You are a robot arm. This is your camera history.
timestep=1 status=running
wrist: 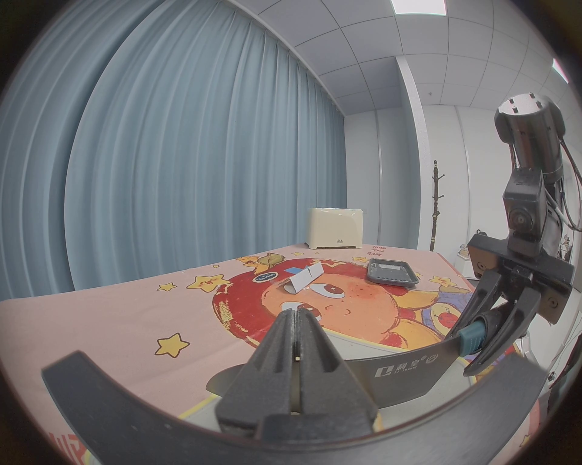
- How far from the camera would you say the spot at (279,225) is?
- 1355 mm
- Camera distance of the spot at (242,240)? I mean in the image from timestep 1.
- 1069 mm
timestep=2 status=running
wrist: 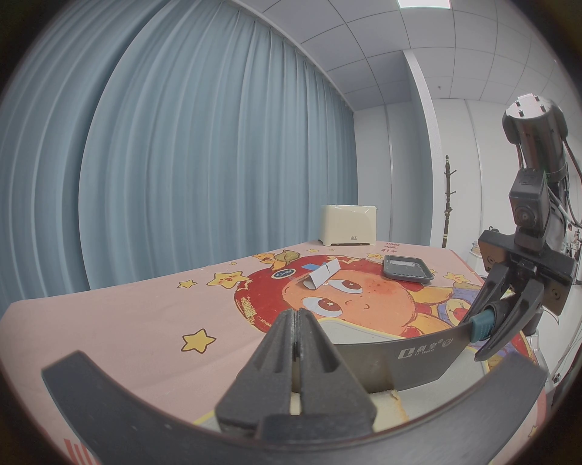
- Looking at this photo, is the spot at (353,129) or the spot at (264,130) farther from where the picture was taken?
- the spot at (353,129)
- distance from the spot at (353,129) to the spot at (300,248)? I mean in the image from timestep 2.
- 2971 mm
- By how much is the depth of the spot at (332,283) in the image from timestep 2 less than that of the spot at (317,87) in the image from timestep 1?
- 1458 mm
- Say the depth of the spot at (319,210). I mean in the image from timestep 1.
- 588 mm
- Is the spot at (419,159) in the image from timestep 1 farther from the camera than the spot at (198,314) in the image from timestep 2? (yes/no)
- yes
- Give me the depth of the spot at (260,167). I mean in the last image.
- 1037 mm
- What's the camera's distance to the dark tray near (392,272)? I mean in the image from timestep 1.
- 327 mm
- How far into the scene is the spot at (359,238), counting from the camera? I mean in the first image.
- 611 mm
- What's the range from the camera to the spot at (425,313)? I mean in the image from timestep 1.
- 170 mm
